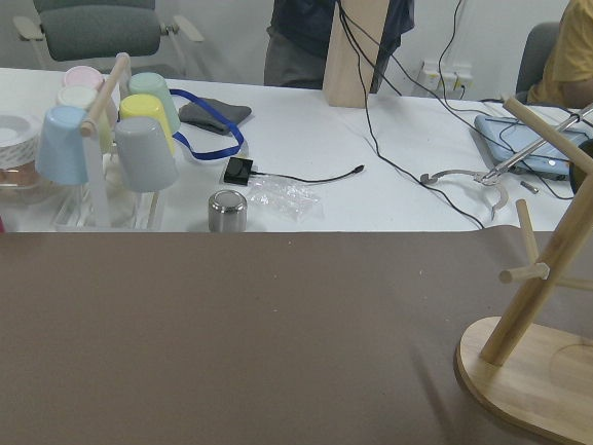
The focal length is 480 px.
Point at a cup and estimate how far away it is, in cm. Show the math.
Location: (60, 151)
Opposite edges: (59, 106), (62, 183)
Size in pixels = sqrt((62 - 59)**2 + (183 - 106)**2) = 77 px
True size ~ 9.5 cm
Depth = focal length * true size / size in pixels = 480 * 9.5 / 77 = 59.2 cm
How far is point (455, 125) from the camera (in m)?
1.243
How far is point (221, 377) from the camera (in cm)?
42.4
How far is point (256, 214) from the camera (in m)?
0.777
